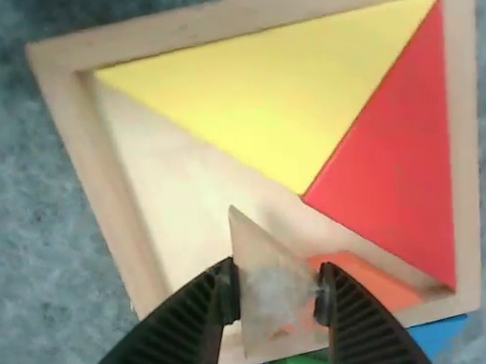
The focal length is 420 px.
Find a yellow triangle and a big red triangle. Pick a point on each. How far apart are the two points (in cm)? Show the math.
Yellow triangle: pixel (274, 97), depth ≈ 12.3 cm
Big red triangle: pixel (383, 184), depth ≈ 13.7 cm
Gap in the image plane ≈ 4.3 cm
Depth gap = 13.7 - 12.3 = 1.4 cm
Total distance = sqrt(gap in the image plane^2 + depth gap^2) = sqrt(4.3^2 + 1.4^2) = 4.5 cm
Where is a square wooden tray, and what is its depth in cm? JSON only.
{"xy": [128, 157], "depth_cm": 12.8}
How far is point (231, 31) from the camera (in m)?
0.12
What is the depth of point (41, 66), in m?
0.11
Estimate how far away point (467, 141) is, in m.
0.14
